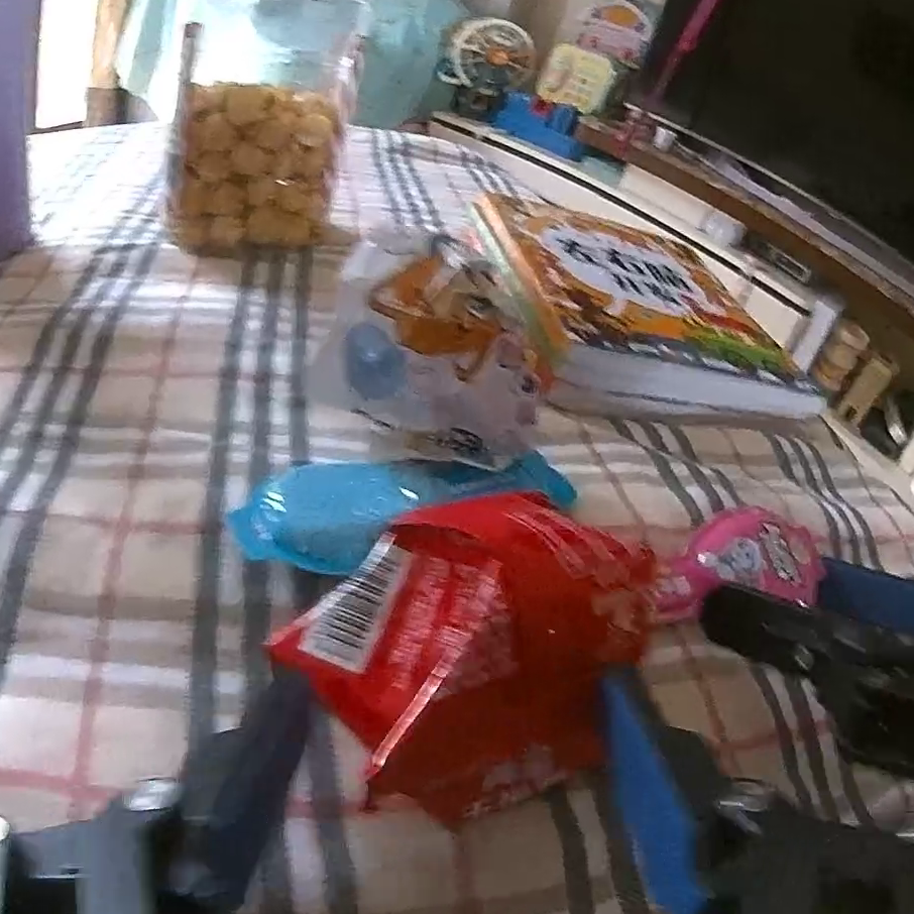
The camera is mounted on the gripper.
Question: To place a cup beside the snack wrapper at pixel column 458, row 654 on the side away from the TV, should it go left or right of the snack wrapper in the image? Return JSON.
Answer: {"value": "left"}

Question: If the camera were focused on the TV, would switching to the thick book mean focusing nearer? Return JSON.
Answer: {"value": "yes"}

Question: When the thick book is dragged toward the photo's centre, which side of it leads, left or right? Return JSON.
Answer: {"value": "left"}

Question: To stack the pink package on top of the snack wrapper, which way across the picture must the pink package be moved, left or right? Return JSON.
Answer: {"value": "left"}

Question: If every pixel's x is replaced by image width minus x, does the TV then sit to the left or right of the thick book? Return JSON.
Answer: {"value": "left"}

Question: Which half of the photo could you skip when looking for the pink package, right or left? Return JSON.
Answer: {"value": "left"}

